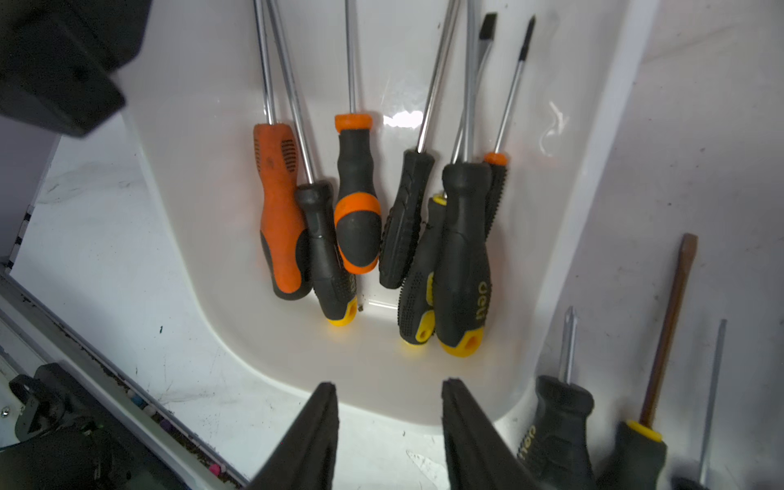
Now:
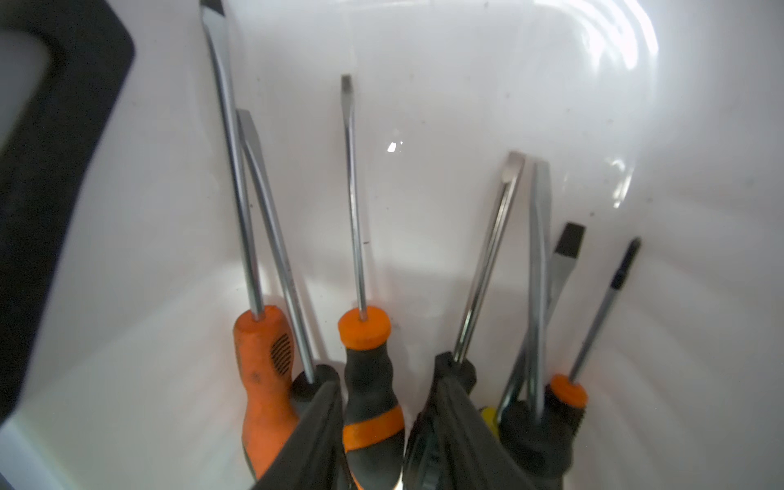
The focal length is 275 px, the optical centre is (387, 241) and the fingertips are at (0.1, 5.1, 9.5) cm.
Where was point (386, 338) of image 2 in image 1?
[369, 129]
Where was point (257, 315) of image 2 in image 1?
[271, 120]
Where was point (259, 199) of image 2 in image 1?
[273, 27]
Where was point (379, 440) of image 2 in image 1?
[360, 210]
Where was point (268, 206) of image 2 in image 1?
[279, 32]
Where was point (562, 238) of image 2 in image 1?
[483, 25]
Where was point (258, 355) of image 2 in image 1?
[272, 143]
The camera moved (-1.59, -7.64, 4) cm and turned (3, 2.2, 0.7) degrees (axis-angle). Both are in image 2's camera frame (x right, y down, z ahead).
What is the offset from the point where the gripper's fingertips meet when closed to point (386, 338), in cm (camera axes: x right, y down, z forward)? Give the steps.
Same point in image 1: (369, 129)
Lens distortion: small, but non-square pixels can throw off triangulation
Depth by eye ≈ 10.2 cm
Right of the camera ≈ 0.0 cm
Down from the camera ≈ 3.3 cm
From the fingertips = (right, down, depth) − fingertips = (0.0, 3.3, 10.2) − (0.1, 5.1, 9.5) = (-0.1, -1.8, 0.7) cm
Is that point where the fingertips would close? maybe
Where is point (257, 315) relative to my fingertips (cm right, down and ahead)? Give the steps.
Same point in image 1: (271, 120)
Lens distortion: small, but non-square pixels can throw off triangulation
Depth by eye ≈ 10.7 cm
Right of the camera ≈ -5.1 cm
Down from the camera ≈ 2.7 cm
From the fingertips = (right, down, depth) − fingertips = (-5.1, 2.7, 10.7) − (0.1, 5.1, 9.5) = (-5.2, -2.4, 1.2) cm
Is that point where the fingertips would close? no
